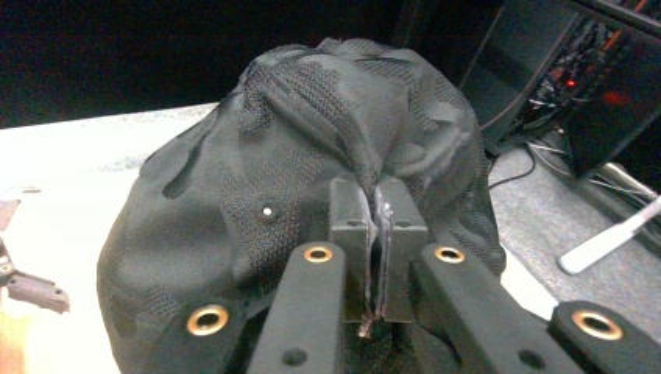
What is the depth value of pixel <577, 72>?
It's 154 centimeters away.
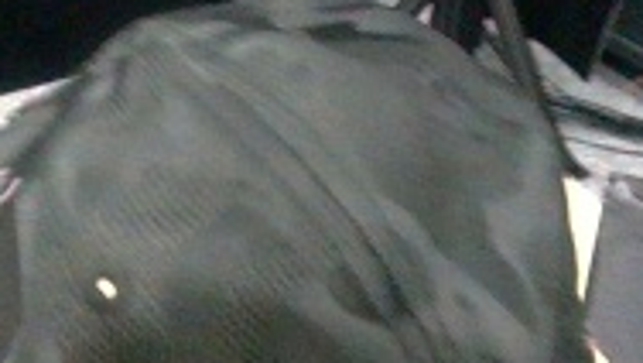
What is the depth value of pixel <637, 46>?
It's 154 centimeters away.
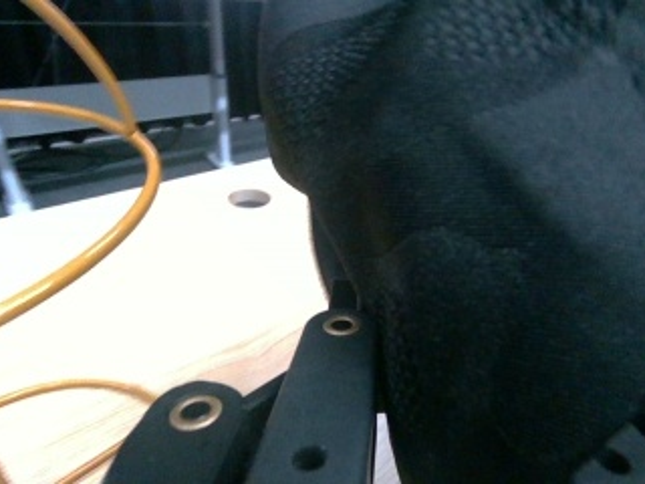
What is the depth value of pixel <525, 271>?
It's 6 centimeters away.
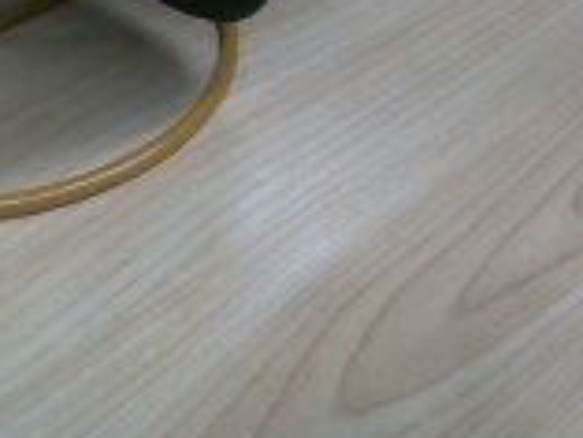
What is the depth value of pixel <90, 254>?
It's 18 centimeters away.
